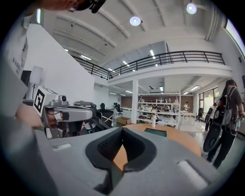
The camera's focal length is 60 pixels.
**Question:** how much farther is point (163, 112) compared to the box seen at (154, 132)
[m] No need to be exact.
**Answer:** about 1.7 metres

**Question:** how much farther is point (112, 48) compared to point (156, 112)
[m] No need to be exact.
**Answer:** about 1.9 metres

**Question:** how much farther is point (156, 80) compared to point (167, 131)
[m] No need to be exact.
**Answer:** about 2.5 metres

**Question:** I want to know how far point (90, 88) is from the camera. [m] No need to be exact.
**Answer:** about 2.0 metres

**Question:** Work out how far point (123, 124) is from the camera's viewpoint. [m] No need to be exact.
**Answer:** about 2.6 metres

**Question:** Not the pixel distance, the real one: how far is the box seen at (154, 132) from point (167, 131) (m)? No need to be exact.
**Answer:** about 0.4 metres

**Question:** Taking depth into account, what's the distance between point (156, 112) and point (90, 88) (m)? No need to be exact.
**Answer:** about 2.9 metres

